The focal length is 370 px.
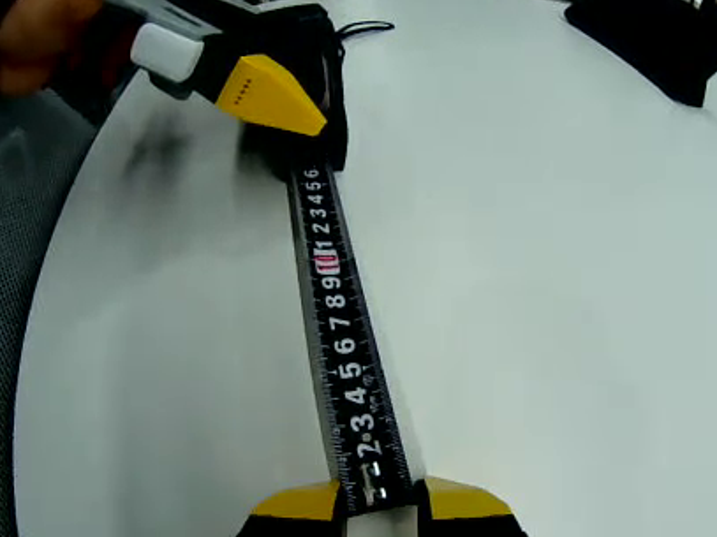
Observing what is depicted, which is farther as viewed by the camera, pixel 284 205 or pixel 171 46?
pixel 284 205

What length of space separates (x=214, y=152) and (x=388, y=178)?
4.65 inches

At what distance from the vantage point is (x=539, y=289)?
0.160 metres

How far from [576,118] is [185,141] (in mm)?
293

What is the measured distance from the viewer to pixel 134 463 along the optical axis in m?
0.123

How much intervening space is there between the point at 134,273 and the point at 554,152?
0.263 m

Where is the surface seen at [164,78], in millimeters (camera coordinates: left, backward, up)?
(87, -136, 88)

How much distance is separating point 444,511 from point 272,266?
0.129m

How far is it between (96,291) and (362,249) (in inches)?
5.93

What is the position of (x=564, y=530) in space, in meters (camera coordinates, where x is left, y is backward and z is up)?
(-0.079, -0.101, -0.099)

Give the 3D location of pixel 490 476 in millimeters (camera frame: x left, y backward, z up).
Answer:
(-49, -117, -76)

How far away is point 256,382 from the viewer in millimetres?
142

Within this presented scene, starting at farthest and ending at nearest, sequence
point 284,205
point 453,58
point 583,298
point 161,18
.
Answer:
point 453,58 > point 284,205 > point 583,298 > point 161,18

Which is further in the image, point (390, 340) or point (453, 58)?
point (453, 58)

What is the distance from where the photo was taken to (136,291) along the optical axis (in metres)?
0.171

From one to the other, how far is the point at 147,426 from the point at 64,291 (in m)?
0.112

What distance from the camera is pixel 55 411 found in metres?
0.134

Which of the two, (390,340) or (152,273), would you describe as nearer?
(390,340)

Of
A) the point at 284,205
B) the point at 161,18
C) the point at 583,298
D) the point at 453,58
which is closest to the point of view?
the point at 161,18

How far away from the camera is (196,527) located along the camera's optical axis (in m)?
0.109

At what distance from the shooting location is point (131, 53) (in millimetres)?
124

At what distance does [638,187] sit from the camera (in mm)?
199

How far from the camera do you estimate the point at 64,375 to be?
14.5 centimetres
